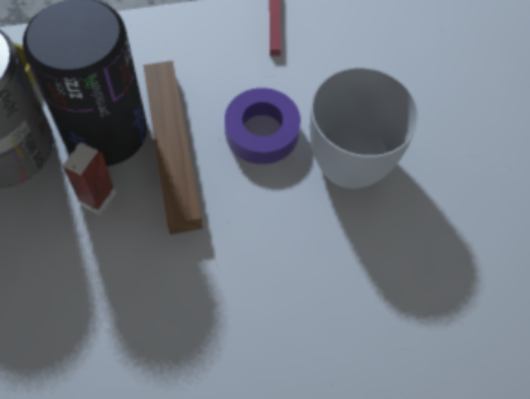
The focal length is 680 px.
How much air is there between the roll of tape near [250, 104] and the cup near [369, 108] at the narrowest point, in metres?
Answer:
0.013 metres
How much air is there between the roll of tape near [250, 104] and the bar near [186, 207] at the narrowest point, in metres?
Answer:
0.030 metres
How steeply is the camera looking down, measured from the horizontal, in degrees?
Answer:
64 deg
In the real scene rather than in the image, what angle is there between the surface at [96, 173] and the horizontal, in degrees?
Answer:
89 deg
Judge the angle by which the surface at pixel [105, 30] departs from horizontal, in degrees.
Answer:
0 deg
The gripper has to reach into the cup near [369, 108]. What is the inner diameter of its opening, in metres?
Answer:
0.072 metres
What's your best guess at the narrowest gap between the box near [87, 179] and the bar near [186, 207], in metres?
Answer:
0.035 metres
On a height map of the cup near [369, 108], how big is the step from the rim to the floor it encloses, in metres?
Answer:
0.063 metres
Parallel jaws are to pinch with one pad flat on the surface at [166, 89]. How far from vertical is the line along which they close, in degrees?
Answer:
0 deg
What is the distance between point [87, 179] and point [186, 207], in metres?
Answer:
0.073 metres
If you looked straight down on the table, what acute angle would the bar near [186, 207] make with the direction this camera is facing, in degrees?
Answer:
15 deg
